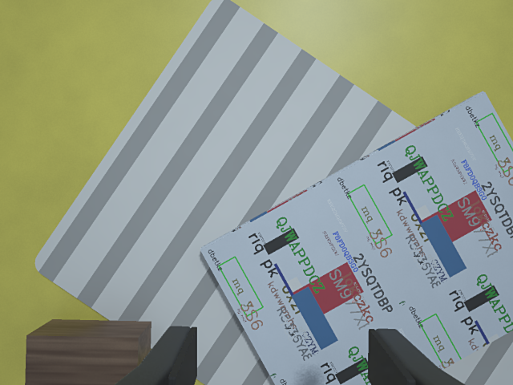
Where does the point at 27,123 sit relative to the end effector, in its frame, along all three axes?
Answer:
Shift 16.0 centimeters to the left, 10.3 centimeters up and 10.1 centimeters forward.
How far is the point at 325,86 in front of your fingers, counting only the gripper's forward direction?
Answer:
Close to 10.2 centimeters.
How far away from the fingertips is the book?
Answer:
roughly 11.3 centimeters
